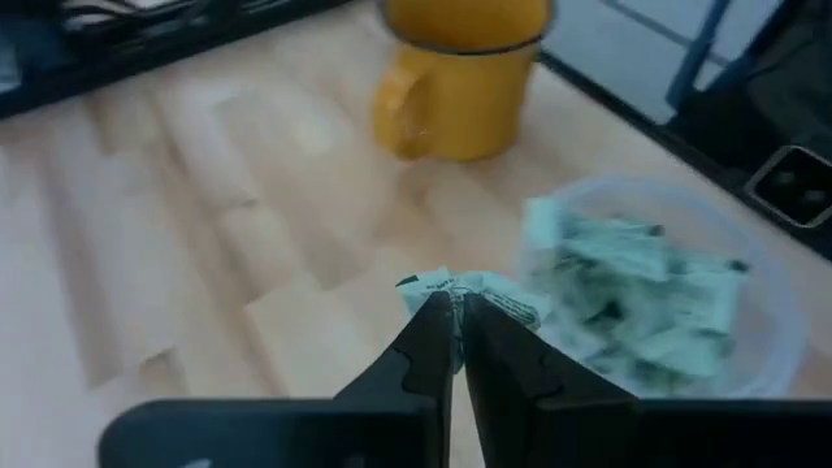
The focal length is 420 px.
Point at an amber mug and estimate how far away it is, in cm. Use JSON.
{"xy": [451, 89], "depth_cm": 26.1}
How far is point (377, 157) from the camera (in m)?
0.319
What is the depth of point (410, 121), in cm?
27.8
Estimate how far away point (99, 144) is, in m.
0.328
